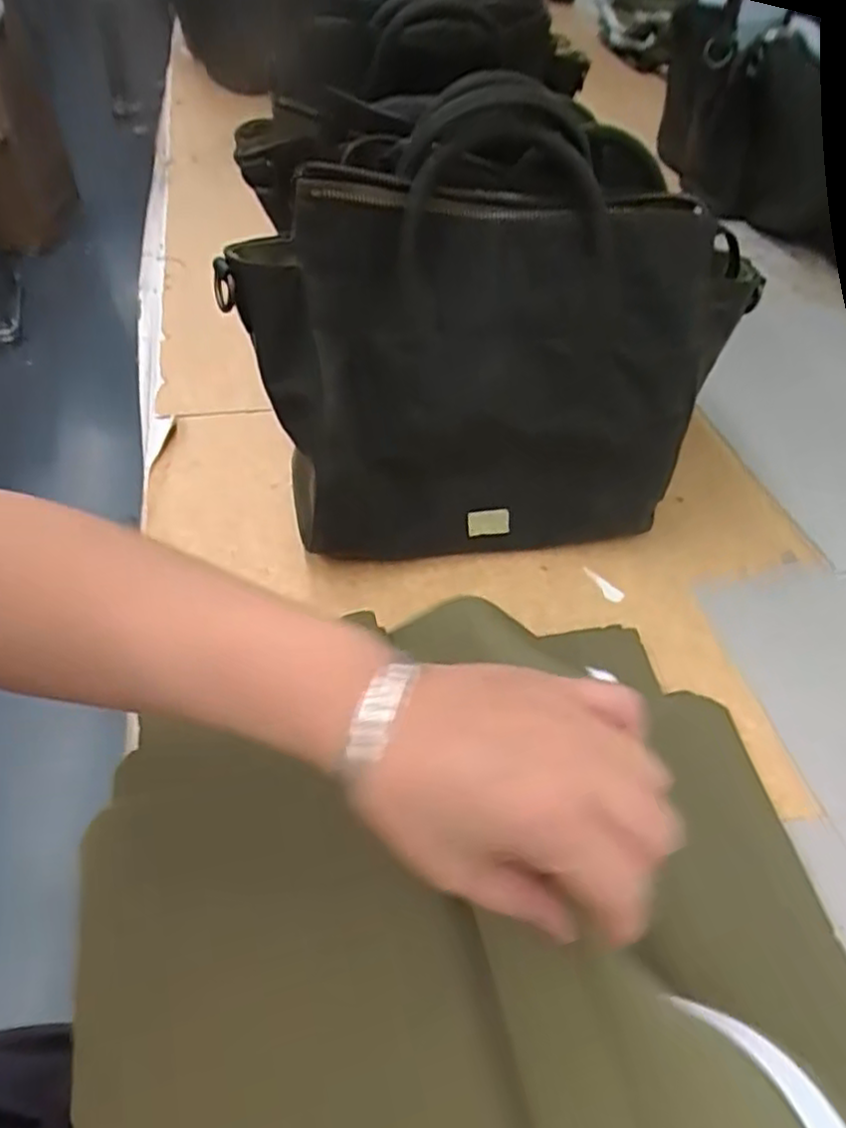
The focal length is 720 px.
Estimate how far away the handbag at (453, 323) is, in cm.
43.7
